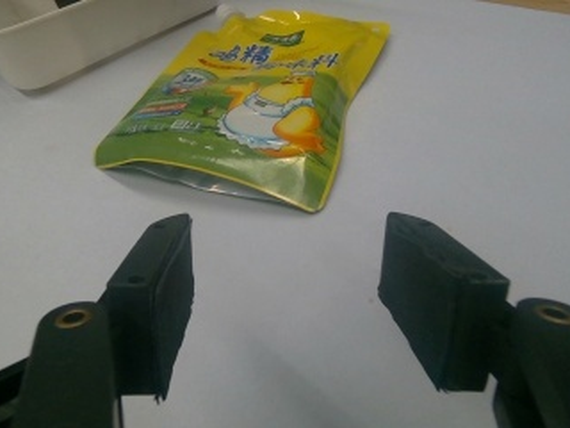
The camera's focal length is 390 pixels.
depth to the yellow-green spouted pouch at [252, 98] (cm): 22.5
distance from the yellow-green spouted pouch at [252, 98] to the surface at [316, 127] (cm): 4.3
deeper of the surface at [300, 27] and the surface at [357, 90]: surface at [300, 27]
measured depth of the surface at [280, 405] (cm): 13.6
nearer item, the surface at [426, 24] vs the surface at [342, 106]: surface at [342, 106]
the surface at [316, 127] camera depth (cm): 21.2
